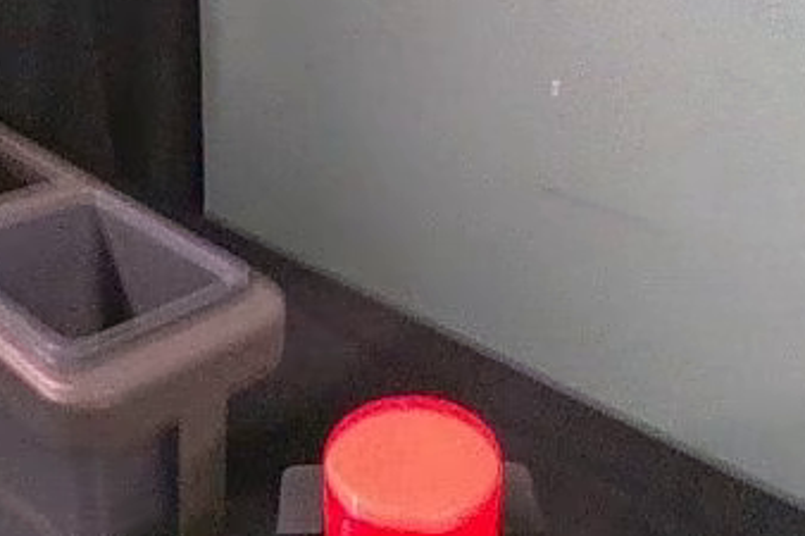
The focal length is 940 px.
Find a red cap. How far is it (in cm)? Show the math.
Location: (408, 463)
Opposite edges: (325, 514), (498, 514)
Span in the image = 498 - 325 = 173 px
True span ≈ 2.4 cm
Distance from the camera = focal length · true span / span in the image = 940 · 2.4 / 173 = 13.0 cm
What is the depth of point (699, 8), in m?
0.661
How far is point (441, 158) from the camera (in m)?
0.846
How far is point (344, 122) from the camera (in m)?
0.909
